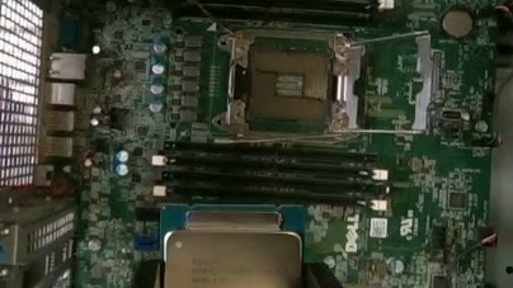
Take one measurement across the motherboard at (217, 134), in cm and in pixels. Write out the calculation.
Physical size ≈ 30.9 cm
Opposite edges: (45, 122), (488, 154)
Apparent size = √((488 - 45)² + (154 - 122)²) = 444 px
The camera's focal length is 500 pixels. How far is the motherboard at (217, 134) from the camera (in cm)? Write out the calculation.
Distance from the camera = focal length · physical size / apparent size = 500 · 30.9 / 444 = 34.8 cm
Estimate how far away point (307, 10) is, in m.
0.354
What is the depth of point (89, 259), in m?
0.359
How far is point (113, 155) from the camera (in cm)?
35.8
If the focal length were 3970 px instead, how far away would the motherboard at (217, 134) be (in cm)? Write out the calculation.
Distance from the camera = focal length · physical size / apparent size = 3970 · 30.9 / 444 = 276.3 cm
